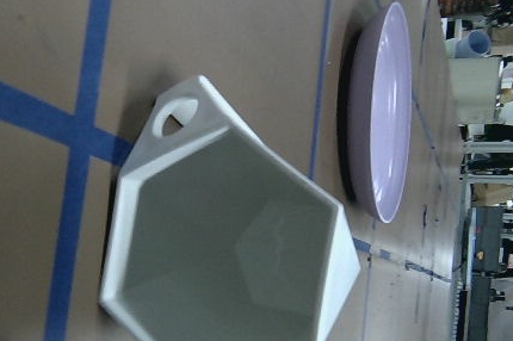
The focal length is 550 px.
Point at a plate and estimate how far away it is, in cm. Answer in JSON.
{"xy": [390, 144], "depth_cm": 58.9}
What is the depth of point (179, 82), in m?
0.224
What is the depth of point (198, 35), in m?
0.236
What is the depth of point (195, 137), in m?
0.175
